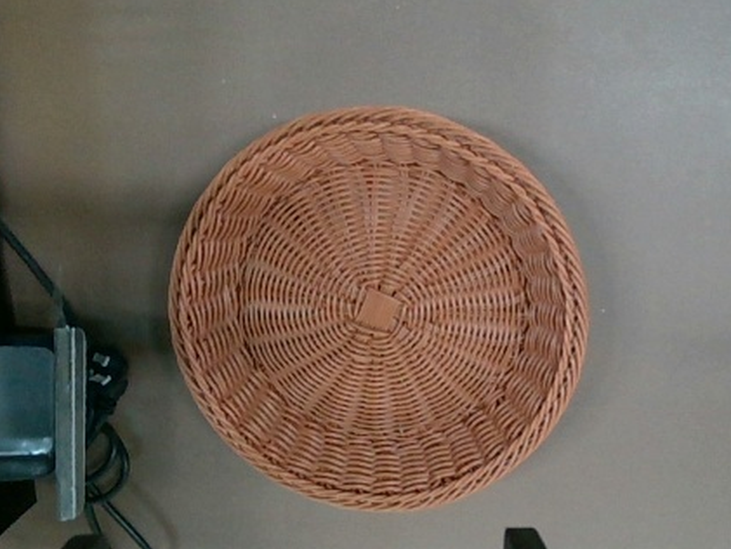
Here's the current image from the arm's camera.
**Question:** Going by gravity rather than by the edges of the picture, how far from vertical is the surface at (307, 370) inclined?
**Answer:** about 89°

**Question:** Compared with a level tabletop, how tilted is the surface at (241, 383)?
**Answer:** about 55°

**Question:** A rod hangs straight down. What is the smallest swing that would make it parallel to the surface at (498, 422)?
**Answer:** about 30°

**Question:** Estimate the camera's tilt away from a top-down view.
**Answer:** about 15°

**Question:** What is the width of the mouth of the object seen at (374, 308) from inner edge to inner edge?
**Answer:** about 27.2 centimeters

